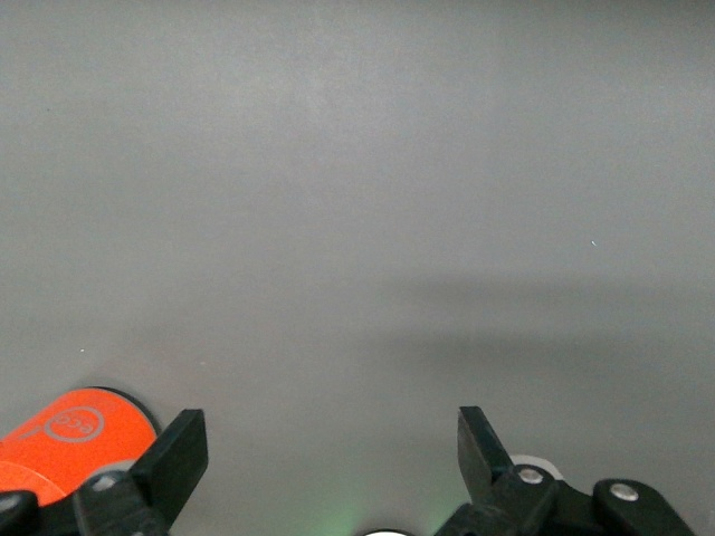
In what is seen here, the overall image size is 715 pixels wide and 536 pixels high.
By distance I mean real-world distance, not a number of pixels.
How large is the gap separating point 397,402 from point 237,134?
1.364ft

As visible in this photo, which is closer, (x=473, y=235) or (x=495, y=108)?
(x=495, y=108)

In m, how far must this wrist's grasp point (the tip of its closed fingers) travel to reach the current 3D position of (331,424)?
0.490

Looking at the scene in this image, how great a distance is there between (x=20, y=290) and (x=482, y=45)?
702 millimetres

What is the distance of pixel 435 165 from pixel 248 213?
244 mm

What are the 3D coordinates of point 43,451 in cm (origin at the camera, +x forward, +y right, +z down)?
(51.2, -37.9, 21.3)

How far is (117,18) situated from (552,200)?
0.568 metres

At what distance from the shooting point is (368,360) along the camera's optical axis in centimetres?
59.7

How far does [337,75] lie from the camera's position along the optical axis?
510 mm

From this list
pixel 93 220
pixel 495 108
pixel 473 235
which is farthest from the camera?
pixel 93 220

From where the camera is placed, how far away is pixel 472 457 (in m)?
0.135

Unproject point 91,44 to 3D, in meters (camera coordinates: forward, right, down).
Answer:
(0.525, -0.330, -0.280)

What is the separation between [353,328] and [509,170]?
28.3 centimetres

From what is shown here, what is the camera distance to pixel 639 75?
48.4 cm

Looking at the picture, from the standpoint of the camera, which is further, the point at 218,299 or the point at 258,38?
the point at 218,299

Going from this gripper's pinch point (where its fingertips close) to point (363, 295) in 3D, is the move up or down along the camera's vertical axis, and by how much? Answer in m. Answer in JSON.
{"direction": "up", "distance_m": 0.032}

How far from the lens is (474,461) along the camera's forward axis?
0.132 meters

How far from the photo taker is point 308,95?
518 mm

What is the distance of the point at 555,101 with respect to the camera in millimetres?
498

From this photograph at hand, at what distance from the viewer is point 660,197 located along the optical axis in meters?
0.515

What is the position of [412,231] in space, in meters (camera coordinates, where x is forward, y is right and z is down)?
(0.548, 0.065, -0.052)

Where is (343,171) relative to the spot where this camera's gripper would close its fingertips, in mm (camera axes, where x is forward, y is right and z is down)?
(373, -11, -188)

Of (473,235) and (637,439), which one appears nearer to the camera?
(473,235)

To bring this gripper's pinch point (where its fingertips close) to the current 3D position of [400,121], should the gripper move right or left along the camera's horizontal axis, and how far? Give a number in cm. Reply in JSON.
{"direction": "right", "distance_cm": 5.8}

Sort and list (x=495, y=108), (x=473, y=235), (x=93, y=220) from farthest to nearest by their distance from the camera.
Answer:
(x=93, y=220) > (x=473, y=235) > (x=495, y=108)

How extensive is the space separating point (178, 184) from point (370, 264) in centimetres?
27.0

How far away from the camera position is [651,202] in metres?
0.517
